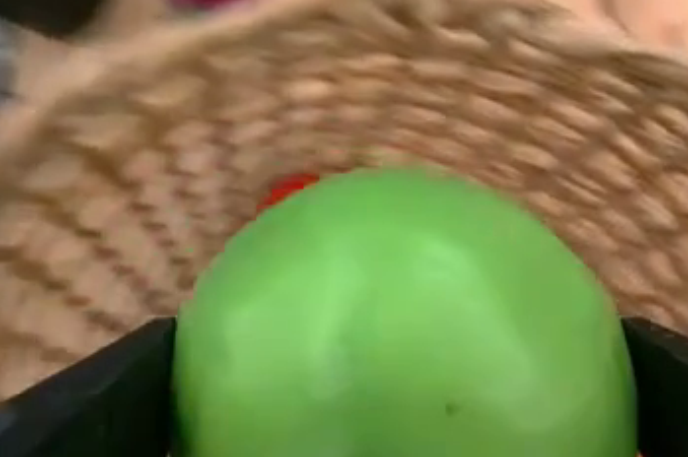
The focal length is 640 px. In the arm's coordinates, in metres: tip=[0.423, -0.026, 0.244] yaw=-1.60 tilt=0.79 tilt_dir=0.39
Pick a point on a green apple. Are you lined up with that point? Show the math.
Green apple: pixel (401, 365)
Where the gripper would land if it went straight down: (406, 339)
Error right in the image ≈ 0.008 m
Error up in the image ≈ -0.009 m
Image right, in the arm's axes = (cos(yaw), sin(yaw)) = (cos(-1.60), sin(-1.60)) = (-0.029, -1.000)
Image up, in the arm's axes = (-sin(yaw), cos(yaw)) = (1.000, -0.029)
Move = error right * image right + error up * image up = 0.008 * (-0.029, -1.000) + (-0.009) * (1.000, -0.029) = (-0.009, -0.008) m
Target = tip + move = (0.423, -0.026) + (-0.009, -0.008) = (0.414, -0.034) m
Distance to move = sqrt((-0.009)^2 + (-0.008)^2) = 0.012 m
Lined up (within 0.02 m)? 0.012 < 0.02, so yes
